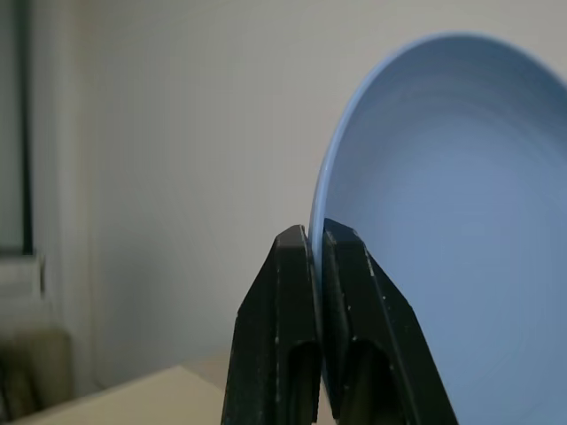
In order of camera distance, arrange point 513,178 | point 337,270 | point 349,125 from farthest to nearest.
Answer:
point 513,178, point 349,125, point 337,270

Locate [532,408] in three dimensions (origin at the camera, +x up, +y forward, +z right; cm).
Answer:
(-7.3, 12.9, 9.4)

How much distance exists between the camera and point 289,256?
7.3 centimetres

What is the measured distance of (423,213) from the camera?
0.424 feet

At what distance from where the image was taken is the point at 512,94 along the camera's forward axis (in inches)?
5.95

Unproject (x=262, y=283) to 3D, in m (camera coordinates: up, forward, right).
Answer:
(-0.015, 0.071, -0.003)

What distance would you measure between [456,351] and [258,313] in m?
0.10

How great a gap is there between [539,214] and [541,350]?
0.185 feet

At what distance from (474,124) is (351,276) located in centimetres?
11.5

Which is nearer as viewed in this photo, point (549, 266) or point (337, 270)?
point (337, 270)

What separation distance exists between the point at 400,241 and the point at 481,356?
0.06m

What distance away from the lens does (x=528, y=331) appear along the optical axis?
137 mm

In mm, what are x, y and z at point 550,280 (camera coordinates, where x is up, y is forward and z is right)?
(-28, 142, 112)

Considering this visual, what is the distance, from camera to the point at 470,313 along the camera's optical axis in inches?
5.17

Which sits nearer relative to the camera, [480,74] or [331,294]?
[331,294]

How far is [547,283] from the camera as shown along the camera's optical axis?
14.2 cm

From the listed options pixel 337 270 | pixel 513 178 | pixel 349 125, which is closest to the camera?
pixel 337 270

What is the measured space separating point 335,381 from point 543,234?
13.3cm

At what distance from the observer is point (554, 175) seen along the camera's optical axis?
15.7 centimetres

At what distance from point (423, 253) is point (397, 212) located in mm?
18

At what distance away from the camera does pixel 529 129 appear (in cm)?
15.6

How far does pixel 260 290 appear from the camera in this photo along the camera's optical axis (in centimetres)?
7.0

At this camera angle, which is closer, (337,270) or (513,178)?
(337,270)
